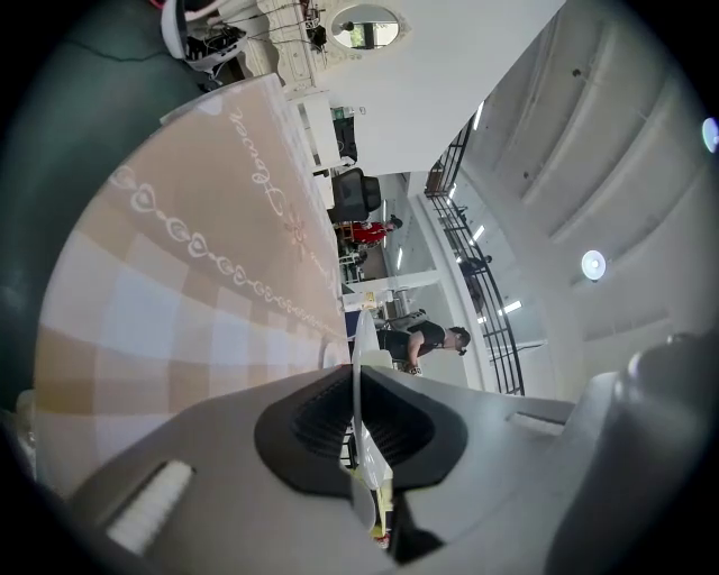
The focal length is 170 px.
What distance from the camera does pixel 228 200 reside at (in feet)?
0.420

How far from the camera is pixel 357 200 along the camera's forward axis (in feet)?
4.968

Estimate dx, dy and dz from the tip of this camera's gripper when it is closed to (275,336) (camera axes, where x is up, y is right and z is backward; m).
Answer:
(-0.007, -0.105, -0.071)

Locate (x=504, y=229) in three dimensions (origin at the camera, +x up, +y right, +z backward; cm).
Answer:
(147.1, 393.3, -366.0)

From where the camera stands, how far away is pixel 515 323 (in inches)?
144.41

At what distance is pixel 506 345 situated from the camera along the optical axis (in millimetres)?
2740

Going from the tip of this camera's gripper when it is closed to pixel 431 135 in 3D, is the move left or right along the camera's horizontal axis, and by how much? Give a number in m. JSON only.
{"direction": "right", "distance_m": 0.853}

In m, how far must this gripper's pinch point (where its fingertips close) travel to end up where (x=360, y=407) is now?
0.030

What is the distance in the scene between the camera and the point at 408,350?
1360mm

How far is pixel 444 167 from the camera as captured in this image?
352.2 centimetres

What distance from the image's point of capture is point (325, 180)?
123.2 cm

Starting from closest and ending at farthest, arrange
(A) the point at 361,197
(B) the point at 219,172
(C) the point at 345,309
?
(B) the point at 219,172, (C) the point at 345,309, (A) the point at 361,197

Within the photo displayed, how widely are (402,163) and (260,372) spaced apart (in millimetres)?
2505

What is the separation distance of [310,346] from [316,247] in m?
0.253

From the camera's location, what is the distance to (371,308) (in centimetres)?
58.7

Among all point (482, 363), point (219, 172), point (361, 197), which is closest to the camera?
point (219, 172)

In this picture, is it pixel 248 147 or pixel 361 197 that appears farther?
pixel 361 197

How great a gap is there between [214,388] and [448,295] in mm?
3476

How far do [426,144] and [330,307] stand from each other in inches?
91.28

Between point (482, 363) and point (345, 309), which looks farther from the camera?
point (482, 363)

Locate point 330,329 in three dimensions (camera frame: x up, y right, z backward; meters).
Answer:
(-0.119, -0.074, -0.432)

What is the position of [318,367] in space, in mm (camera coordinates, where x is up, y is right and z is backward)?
(-154, -75, -290)

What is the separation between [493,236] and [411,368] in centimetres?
491.7

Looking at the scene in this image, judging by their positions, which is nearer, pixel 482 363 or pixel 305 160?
pixel 305 160

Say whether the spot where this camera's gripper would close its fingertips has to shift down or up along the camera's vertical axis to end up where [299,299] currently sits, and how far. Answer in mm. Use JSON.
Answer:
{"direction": "up", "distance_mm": 28}

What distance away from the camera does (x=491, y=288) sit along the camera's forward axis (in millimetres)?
3299

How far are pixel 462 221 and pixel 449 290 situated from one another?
209.7cm
